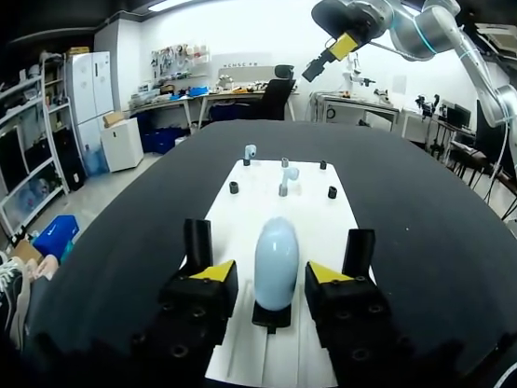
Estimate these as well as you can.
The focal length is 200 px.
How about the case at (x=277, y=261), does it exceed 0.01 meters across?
Yes.
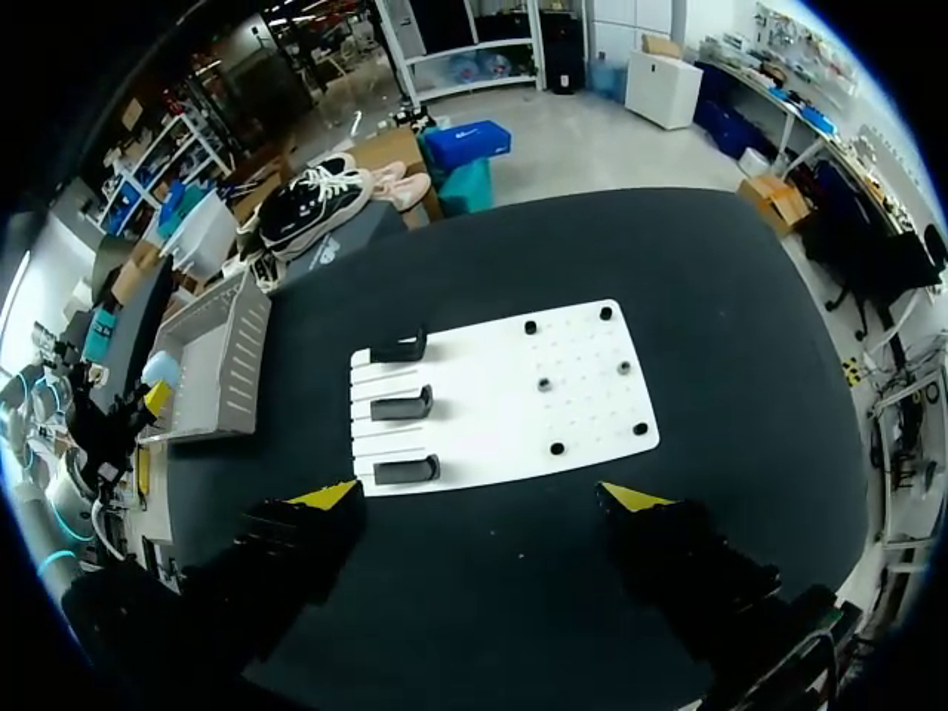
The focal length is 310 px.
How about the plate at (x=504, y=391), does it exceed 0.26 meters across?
No.
